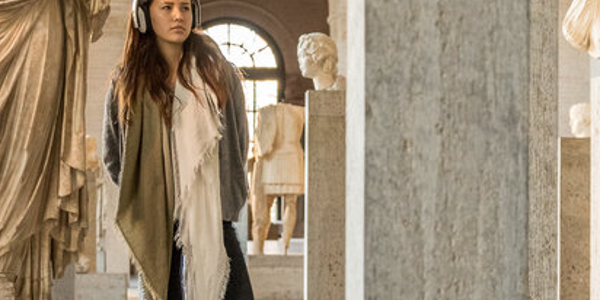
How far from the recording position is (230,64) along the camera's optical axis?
488 centimetres

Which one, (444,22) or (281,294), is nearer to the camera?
(444,22)

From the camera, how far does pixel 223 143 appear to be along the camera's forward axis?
474cm

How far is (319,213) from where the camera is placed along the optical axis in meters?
8.03

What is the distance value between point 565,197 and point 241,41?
2277 cm

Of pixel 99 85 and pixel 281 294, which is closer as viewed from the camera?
pixel 281 294

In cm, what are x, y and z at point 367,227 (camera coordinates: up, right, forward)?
(-15, 13, 233)

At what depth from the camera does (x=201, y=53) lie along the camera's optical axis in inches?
188

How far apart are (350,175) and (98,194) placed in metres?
12.8

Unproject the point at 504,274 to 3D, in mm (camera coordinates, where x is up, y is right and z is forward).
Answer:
(-242, 397, 2334)

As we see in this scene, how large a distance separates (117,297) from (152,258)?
9146mm

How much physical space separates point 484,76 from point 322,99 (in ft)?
18.9

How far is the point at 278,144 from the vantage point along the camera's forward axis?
1558cm

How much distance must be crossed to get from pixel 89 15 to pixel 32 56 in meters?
0.31

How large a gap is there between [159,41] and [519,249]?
267 centimetres

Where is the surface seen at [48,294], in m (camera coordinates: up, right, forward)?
(-0.57, -0.98, 4.86)

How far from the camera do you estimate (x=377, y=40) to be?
2341 millimetres

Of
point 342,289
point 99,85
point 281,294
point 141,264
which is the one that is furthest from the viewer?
point 99,85

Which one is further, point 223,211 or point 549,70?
point 223,211

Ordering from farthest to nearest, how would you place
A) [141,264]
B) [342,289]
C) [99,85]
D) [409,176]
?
[99,85]
[342,289]
[141,264]
[409,176]

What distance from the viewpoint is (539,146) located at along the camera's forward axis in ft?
7.70

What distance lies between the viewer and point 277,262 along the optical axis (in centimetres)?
1498

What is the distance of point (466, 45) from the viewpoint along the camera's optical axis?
2.34 m
